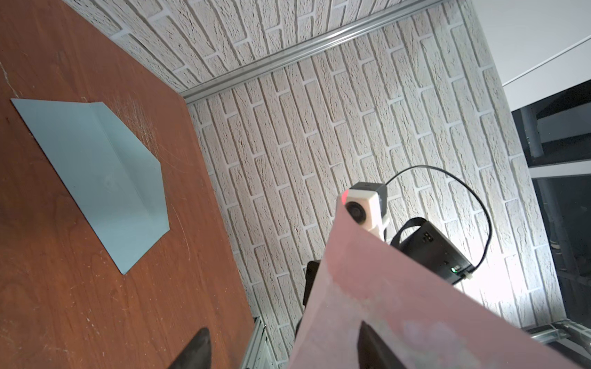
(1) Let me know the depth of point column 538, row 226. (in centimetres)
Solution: approx. 73.6 cm
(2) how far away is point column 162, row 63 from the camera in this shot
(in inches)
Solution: approx. 24.5 in
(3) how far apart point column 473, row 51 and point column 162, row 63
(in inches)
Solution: approx. 35.3 in
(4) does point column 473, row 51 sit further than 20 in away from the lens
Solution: yes
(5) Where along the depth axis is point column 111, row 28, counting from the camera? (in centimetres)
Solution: approx. 48.0 cm
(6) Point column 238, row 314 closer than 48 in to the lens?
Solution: yes
